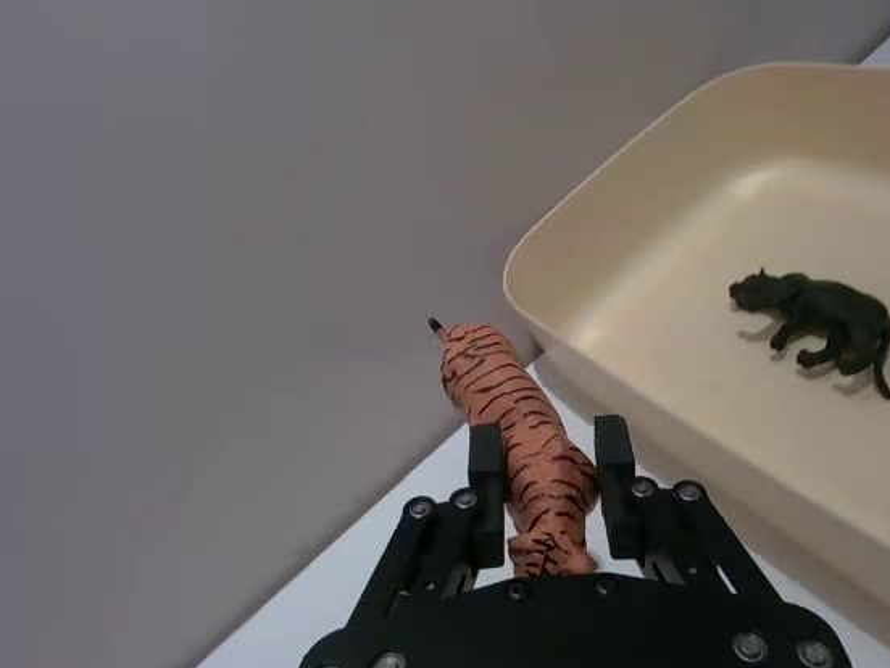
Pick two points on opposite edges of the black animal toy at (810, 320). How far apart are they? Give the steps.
Real size: about 8.9 cm
Edges: (728, 290), (887, 349)
Apparent size = sqrt((887 - 728)^2 + (349 - 290)^2) = 170 px
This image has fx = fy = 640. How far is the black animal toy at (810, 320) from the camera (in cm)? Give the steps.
Distance = focal length * real size / apparent size = 640 * 8.9 / 170 = 33.5 cm
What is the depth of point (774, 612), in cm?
11.1
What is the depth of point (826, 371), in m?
0.33
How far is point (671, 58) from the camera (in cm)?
41.2
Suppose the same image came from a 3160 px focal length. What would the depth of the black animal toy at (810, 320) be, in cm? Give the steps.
Distance = focal length * real size / apparent size = 3160 * 8.9 / 170 = 165.4 cm
